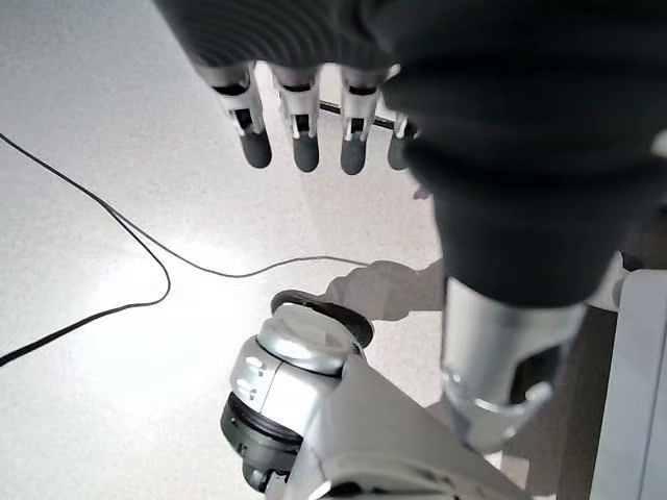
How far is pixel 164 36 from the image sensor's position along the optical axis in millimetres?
677

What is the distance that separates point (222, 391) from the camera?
1.792 ft

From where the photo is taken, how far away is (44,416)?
1.791ft

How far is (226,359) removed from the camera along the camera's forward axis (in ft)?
1.839

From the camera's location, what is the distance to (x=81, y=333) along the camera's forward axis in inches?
22.19

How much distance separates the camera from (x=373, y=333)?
24.60 inches

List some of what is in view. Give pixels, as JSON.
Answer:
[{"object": "floor", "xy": [115, 188]}]

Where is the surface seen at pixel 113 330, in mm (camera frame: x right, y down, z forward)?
(-376, 94, 565)

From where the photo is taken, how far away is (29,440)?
1.773 ft

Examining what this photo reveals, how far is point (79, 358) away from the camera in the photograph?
557mm
